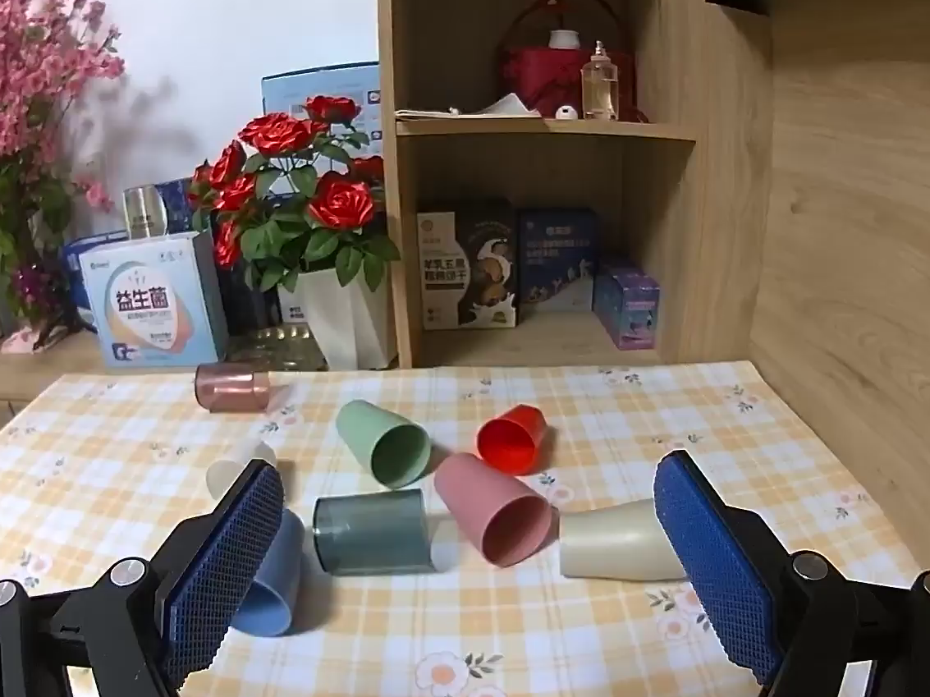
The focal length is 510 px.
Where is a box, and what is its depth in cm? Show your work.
Pixel: (465, 244)
Edges: (465, 204), (472, 327)
Size in pixels = √((472 - 465)² + (327 - 204)²) = 123 px
True size ≈ 22.3 cm
Depth = focal length · true size / size in pixels = 510 · 22.3 / 123 = 92.5 cm
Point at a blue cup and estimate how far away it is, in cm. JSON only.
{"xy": [265, 614], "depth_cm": 33.0}
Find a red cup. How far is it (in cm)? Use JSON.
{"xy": [511, 437], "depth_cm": 53.2}
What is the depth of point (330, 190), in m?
0.597
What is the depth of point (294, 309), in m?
0.986
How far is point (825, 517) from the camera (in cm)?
39.8
